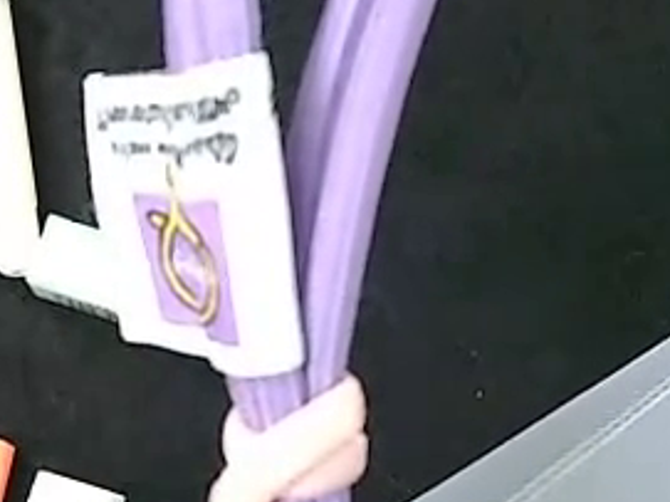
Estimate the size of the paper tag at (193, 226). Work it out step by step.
Real size ≈ 2.7 cm
Endpoints: (175, 74), (210, 361)
Size in pixels = √((210 - 175)² + (361 - 74)²) = 289 px
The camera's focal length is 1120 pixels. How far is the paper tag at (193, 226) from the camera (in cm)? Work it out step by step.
Depth = focal length · real size / size in pixels = 1120 · 2.7 / 289 = 10.5 cm
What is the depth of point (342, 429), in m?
0.116
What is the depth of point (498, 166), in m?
0.275
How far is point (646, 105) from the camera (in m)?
0.280
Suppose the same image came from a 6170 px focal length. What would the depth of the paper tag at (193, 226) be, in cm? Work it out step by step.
Depth = focal length · real size / size in pixels = 6170 · 2.7 / 289 = 57.6 cm
